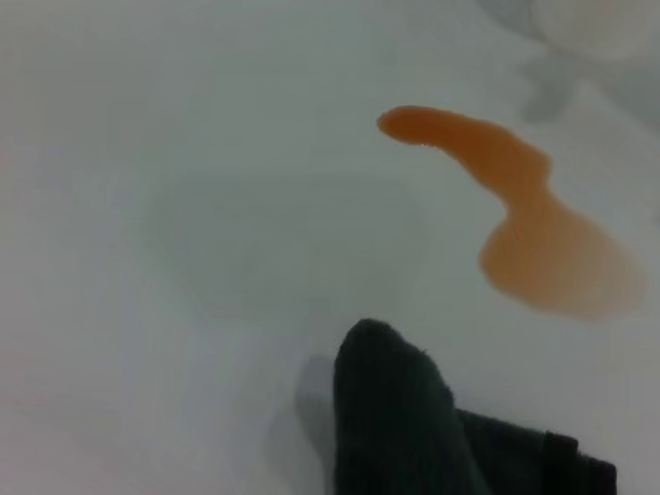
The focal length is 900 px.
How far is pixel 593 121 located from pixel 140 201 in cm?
20.3

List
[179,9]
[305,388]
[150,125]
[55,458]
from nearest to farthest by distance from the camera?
1. [55,458]
2. [305,388]
3. [150,125]
4. [179,9]

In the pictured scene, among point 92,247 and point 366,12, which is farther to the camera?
point 366,12

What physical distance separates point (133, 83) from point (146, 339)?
11.4cm

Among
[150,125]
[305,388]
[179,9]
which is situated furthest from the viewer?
[179,9]

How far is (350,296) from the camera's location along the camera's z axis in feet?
1.023

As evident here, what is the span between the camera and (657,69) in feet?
1.417

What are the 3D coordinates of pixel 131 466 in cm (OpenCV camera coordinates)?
(-5.6, 6.2, 25.9)

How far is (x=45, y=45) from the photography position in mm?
350

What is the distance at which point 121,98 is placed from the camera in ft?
1.123

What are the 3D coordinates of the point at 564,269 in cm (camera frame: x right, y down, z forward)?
(8.7, 0.8, 34.2)

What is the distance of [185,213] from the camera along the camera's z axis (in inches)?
12.47

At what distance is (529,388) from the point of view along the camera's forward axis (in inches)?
12.09

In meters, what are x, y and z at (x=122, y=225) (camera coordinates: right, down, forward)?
(-0.071, -0.008, 0.307)

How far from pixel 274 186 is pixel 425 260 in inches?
2.44

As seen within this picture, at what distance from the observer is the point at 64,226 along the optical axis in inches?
11.87

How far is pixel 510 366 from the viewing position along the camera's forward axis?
311 millimetres

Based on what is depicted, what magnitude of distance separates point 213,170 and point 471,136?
112 millimetres

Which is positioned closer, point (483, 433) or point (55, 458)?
point (55, 458)

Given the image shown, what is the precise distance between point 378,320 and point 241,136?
100 mm

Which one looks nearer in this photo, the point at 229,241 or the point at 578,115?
the point at 229,241

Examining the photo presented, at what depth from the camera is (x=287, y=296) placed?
0.306 meters

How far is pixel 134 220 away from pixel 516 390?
14.1 cm
